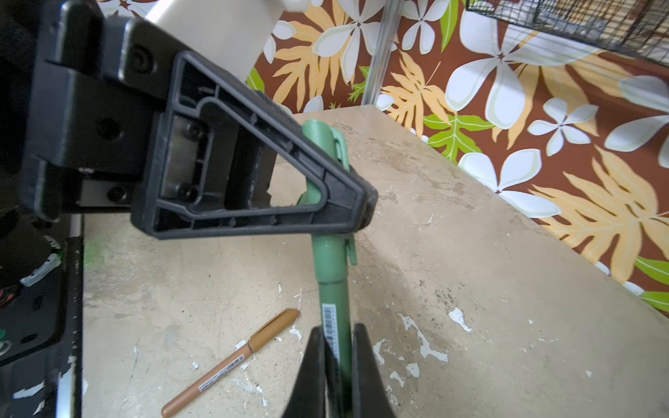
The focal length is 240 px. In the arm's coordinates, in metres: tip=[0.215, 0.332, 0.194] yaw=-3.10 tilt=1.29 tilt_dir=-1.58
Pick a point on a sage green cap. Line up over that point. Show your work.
Sage green cap: at (318, 145)
Spot straight below the gripper: (331, 342)
Gap right in the image ~ -0.014 m
Gap up in the image ~ 0.046 m
Image right, in the arm's axes = (cos(yaw), sin(yaw)) = (cos(-3.10), sin(-3.10)) = (-0.999, -0.042)
Image up, in the arm's axes = (-sin(yaw), cos(yaw)) = (0.042, -0.999)
Move = gap right * image right + gap up * image up = -0.014 * (-0.999, -0.042) + 0.046 * (0.042, -0.999) = (0.016, -0.045) m
Target = tip + move = (0.215, 0.332) + (0.016, -0.045) = (0.231, 0.287) m
Length of the move = sqrt(0.016**2 + (-0.045)**2) = 0.048 m
Already lined up (within 0.02 m)? 0.048 >= 0.02, so no
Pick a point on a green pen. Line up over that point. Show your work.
Green pen: at (333, 289)
Spot straight below the gripper: (331, 342)
Gap right in the image ~ -0.003 m
Gap up in the image ~ 0.009 m
Image right, in the arm's axes = (cos(yaw), sin(yaw)) = (cos(-3.10), sin(-3.10)) = (-0.999, -0.042)
Image up, in the arm's axes = (-sin(yaw), cos(yaw)) = (0.042, -0.999)
Move = gap right * image right + gap up * image up = -0.003 * (-0.999, -0.042) + 0.009 * (0.042, -0.999) = (0.003, -0.009) m
Target = tip + move = (0.215, 0.332) + (0.003, -0.009) = (0.218, 0.323) m
Length of the move = sqrt(0.003**2 + (-0.009)**2) = 0.009 m
Already lined up (within 0.02 m)? 0.009 < 0.02, so yes
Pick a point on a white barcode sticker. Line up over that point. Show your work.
White barcode sticker: at (328, 318)
Spot straight below the gripper: (331, 342)
Gap right in the image ~ -0.003 m
Gap up in the image ~ 0.002 m
Image right, in the arm's axes = (cos(yaw), sin(yaw)) = (cos(-3.10), sin(-3.10)) = (-0.999, -0.042)
Image up, in the arm's axes = (-sin(yaw), cos(yaw)) = (0.042, -0.999)
Move = gap right * image right + gap up * image up = -0.003 * (-0.999, -0.042) + 0.002 * (0.042, -0.999) = (0.003, -0.002) m
Target = tip + move = (0.215, 0.332) + (0.003, -0.002) = (0.218, 0.330) m
Length of the move = sqrt(0.003**2 + (-0.002)**2) = 0.004 m
Already lined up (within 0.02 m)? 0.004 < 0.02, so yes
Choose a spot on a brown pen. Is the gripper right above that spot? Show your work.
Brown pen: at (232, 361)
Spot straight below the gripper: (331, 342)
Gap right in the image ~ -0.068 m
Gap up in the image ~ 0.039 m, ignoring height (the point only appears below the landing spot because of the viewpoint)
Image right, in the arm's axes = (cos(yaw), sin(yaw)) = (cos(-3.10), sin(-3.10)) = (-0.999, -0.042)
Image up, in the arm's axes = (-sin(yaw), cos(yaw)) = (0.042, -0.999)
Move = gap right * image right + gap up * image up = -0.068 * (-0.999, -0.042) + 0.039 * (0.042, -0.999) = (0.070, -0.036) m
Target = tip + move = (0.215, 0.332) + (0.070, -0.036) = (0.285, 0.296) m
Length of the move = sqrt(0.070**2 + (-0.036)**2) = 0.079 m
Lined up (within 0.02 m)? 0.079 >= 0.02, so no
